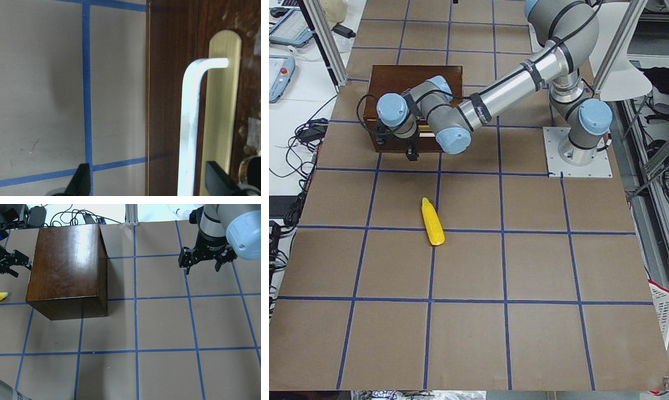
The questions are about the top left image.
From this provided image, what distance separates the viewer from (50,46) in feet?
0.799

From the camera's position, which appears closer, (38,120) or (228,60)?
(228,60)

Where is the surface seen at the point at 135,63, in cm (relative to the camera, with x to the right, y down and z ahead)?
(0.6, -5.4, 28.8)

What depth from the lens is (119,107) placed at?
290 mm

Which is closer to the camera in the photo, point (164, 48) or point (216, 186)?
point (216, 186)

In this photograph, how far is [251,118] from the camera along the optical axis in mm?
129

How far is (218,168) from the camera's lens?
0.131 metres

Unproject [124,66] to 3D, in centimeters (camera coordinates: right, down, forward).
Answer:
(-1.0, -4.8, 28.3)

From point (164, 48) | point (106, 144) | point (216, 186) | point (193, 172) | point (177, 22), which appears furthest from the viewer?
point (106, 144)

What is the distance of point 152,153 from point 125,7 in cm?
22.2

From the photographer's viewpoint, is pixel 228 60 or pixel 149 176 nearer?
pixel 228 60

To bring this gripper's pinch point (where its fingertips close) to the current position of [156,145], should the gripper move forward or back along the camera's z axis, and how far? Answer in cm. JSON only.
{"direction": "forward", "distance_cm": 12.3}

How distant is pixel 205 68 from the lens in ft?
0.457

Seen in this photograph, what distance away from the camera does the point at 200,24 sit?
0.172 m

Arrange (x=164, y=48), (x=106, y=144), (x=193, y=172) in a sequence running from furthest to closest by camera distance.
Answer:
(x=106, y=144) → (x=164, y=48) → (x=193, y=172)

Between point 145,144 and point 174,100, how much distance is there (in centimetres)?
12.0

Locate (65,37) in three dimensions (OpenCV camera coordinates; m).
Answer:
(-0.086, -0.080, 0.248)

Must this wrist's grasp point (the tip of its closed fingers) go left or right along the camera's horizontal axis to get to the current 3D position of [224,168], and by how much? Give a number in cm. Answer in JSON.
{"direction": "right", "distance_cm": 6.1}

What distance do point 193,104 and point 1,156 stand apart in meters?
0.251

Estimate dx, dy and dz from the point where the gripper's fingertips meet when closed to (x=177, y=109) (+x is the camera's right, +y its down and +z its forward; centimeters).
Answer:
(4.2, -4.6, 6.2)

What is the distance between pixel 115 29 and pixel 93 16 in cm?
3.5

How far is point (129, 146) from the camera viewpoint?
0.308 meters

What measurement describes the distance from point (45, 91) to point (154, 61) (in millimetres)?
154

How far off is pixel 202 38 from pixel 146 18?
134 mm

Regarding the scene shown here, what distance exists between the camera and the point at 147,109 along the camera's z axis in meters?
0.301

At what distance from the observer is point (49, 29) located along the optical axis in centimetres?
24.0

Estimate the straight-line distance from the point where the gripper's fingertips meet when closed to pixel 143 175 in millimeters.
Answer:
185
